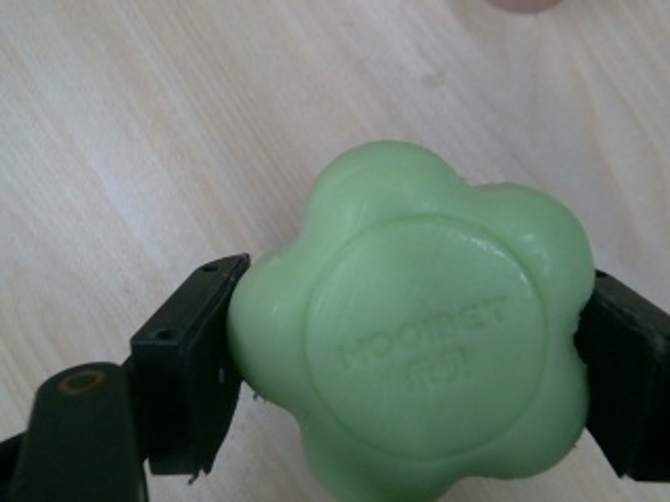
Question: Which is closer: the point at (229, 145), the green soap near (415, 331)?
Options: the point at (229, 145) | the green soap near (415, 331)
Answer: the green soap near (415, 331)

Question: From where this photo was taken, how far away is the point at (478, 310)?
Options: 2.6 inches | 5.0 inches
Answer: 2.6 inches

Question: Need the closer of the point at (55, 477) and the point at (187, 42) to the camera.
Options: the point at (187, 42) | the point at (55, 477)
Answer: the point at (55, 477)

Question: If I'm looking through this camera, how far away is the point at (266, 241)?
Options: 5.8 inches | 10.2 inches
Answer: 5.8 inches

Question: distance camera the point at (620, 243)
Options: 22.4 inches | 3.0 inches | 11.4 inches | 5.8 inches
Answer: 5.8 inches

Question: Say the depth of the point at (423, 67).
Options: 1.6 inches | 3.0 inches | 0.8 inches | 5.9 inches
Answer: 5.9 inches

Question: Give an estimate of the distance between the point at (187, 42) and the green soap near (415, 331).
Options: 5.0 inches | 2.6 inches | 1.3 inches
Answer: 5.0 inches

